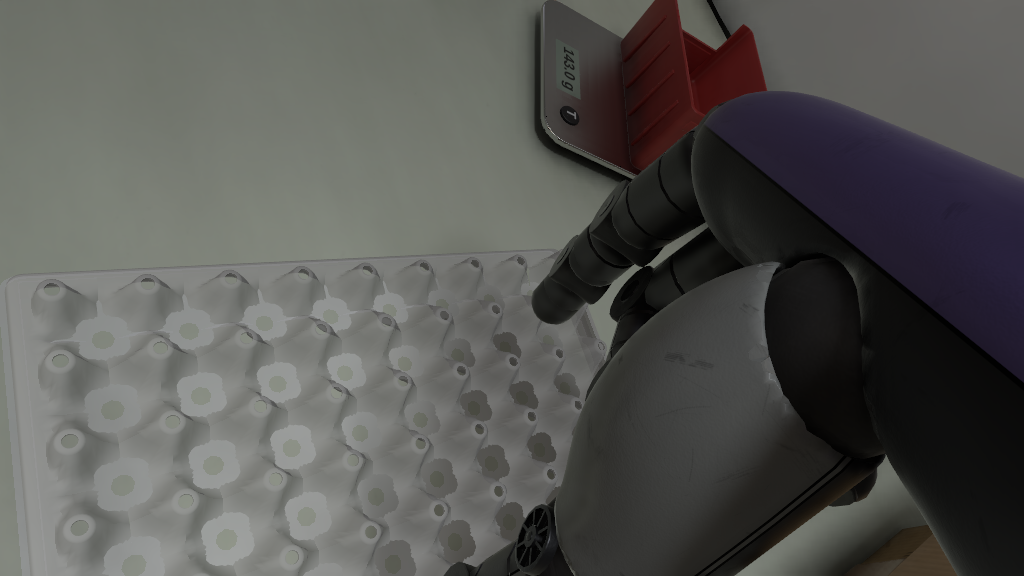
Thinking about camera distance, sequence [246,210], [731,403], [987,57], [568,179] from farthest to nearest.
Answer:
[987,57]
[568,179]
[246,210]
[731,403]

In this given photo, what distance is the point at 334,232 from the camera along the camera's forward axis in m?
0.385

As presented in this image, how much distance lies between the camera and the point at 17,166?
309 mm

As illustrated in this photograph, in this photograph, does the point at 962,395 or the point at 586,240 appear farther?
the point at 586,240

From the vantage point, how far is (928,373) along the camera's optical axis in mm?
96

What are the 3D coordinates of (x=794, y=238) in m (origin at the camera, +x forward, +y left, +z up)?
(0.137, -0.058, 0.010)

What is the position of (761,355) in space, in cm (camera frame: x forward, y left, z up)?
(12.1, -4.6, -1.2)

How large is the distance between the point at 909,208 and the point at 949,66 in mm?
633

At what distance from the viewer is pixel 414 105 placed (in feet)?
1.527

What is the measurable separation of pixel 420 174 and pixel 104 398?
228mm

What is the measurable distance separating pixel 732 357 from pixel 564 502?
58 millimetres

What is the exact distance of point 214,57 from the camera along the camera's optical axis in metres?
0.394

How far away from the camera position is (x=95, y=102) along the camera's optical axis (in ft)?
1.124

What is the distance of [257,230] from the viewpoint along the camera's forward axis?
0.360 metres

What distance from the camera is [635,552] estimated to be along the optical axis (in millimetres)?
140

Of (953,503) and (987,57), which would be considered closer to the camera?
(953,503)

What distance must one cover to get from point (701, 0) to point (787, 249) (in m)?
0.771

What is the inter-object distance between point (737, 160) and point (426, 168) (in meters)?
0.303

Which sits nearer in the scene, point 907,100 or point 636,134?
point 636,134

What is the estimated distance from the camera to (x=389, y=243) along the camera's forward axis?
0.403 metres

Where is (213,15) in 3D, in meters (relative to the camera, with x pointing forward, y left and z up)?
(0.407, 0.183, 0.167)

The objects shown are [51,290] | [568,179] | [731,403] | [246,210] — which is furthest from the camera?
[568,179]

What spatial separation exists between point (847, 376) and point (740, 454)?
0.024 m
